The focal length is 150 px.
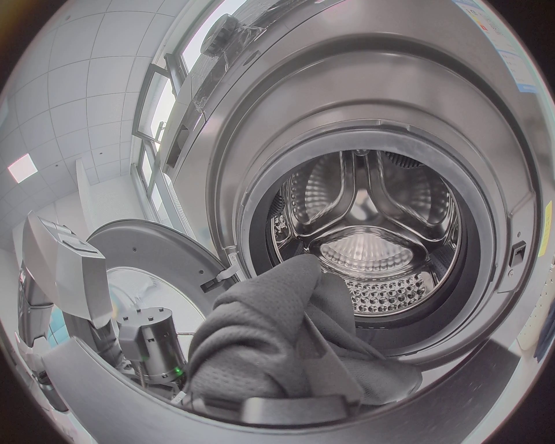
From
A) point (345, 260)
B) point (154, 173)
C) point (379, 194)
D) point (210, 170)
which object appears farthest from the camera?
point (154, 173)

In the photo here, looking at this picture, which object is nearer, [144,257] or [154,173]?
[144,257]

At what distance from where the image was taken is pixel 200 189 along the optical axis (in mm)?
229

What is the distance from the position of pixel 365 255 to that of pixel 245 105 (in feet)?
1.574

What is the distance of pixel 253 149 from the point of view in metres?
0.153

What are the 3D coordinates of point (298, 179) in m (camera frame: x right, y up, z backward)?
(0.068, 0.135, -0.474)

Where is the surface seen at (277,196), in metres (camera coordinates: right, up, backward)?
(0.000, 0.037, -0.223)

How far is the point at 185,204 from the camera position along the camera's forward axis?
28.6 centimetres

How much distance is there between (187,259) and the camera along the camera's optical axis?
22.2cm

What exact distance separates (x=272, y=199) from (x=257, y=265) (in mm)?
111

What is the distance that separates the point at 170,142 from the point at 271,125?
8.60 inches

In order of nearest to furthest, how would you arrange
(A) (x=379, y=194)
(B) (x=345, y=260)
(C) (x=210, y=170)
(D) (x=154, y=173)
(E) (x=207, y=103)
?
(E) (x=207, y=103), (C) (x=210, y=170), (A) (x=379, y=194), (B) (x=345, y=260), (D) (x=154, y=173)

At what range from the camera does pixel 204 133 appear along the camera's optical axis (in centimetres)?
17.2

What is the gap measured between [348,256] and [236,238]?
0.380m

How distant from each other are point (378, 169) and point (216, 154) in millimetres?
352

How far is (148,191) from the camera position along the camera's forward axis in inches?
106.70

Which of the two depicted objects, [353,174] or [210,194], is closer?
[210,194]

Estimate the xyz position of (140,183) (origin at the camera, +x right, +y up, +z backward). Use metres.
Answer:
(-3.175, 0.879, -2.671)

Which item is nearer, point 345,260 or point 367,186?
point 367,186

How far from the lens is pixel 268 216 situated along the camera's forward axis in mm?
246

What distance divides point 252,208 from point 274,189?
0.035 m

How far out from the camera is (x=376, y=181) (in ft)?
1.040

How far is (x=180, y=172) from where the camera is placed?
0.813ft
